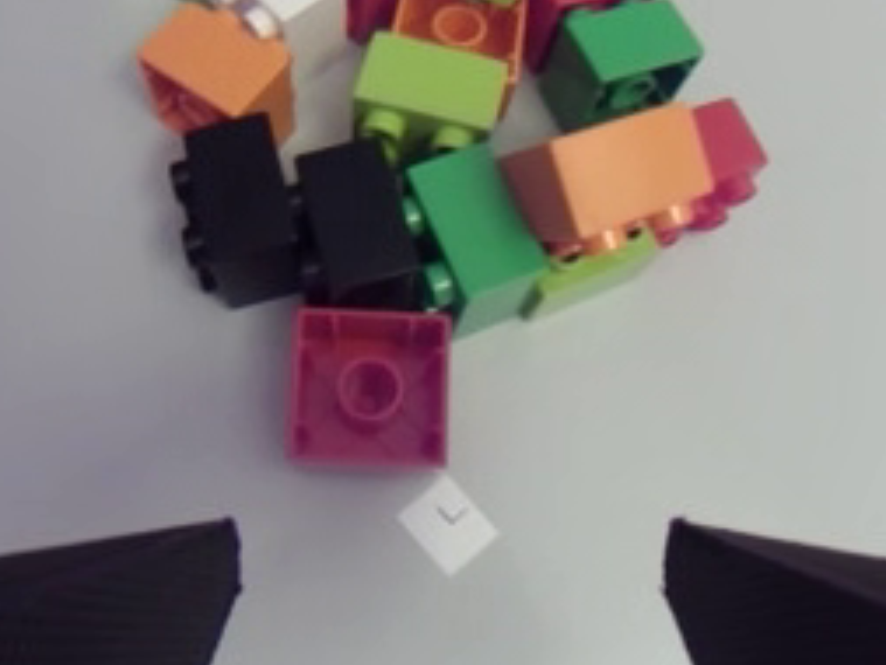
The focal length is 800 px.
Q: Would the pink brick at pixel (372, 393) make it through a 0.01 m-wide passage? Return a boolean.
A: False
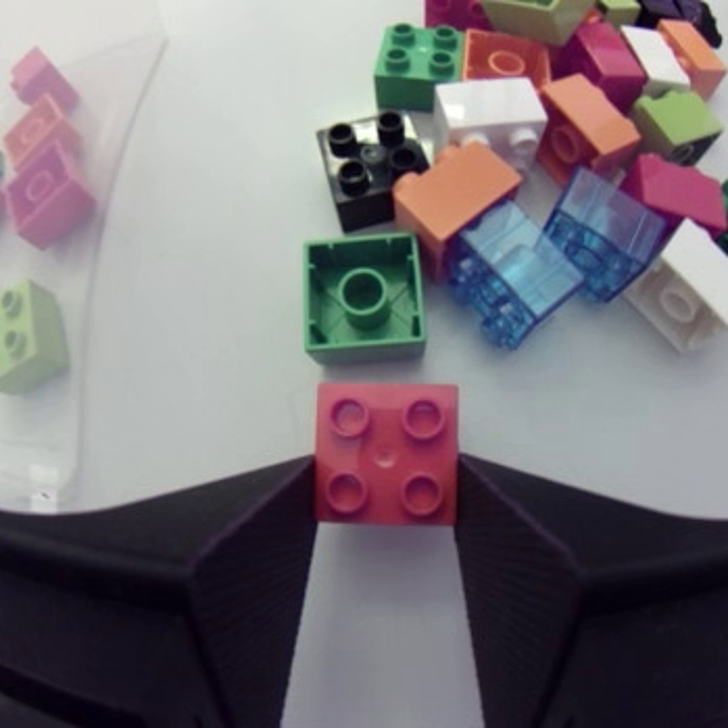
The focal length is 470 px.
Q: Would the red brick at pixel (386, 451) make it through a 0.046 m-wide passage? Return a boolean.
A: True
